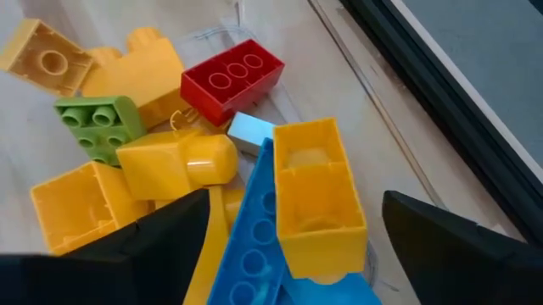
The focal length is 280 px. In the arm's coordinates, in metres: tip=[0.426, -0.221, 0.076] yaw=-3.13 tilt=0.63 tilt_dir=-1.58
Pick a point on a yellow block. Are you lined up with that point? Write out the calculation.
Yellow block: pixel (313, 191)
Spot straight below the gripper: (295, 202)
Error right in the picture ≈ 0.008 m
Error up in the picture ≈ 0.005 m
Picture right, in the arm's axes = (cos(yaw), sin(yaw)) = (cos(-3.13), sin(-3.13)) = (-1.000, -0.012)
Picture up, in the arm's axes = (-sin(yaw), cos(yaw)) = (0.012, -1.000)
Move = error right × picture right + error up × picture up = 0.008 × (-1.000, -0.012) + 0.005 × (0.012, -1.000) = (-0.008, -0.005) m
Target = tip + move = (0.426, -0.221) + (-0.008, -0.005) = (0.418, -0.226) m
Length of the move = √((-0.008)² + (-0.005)²) = 0.009 m
Lined up (within 0.02 m)? 0.009 < 0.02, so yes
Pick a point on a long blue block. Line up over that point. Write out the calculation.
Long blue block: pixel (259, 246)
Spot straight below the gripper: (295, 202)
Error right in the picture ≈ -0.016 m
Error up in the picture ≈ -0.020 m
Picture right, in the arm's axes = (cos(yaw), sin(yaw)) = (cos(-3.13), sin(-3.13)) = (-1.000, -0.012)
Picture up, in the arm's axes = (-sin(yaw), cos(yaw)) = (0.012, -1.000)
Move = error right × picture right + error up × picture up = -0.016 × (-1.000, -0.012) + (-0.020) × (0.012, -1.000) = (0.016, 0.020) m
Target = tip + move = (0.426, -0.221) + (0.016, 0.020) = (0.442, -0.201) m
Length of the move = √(0.016² + 0.020²) = 0.026 m
Lined up before moving (within 0.02 m)? 0.026 ≥ 0.02, so no
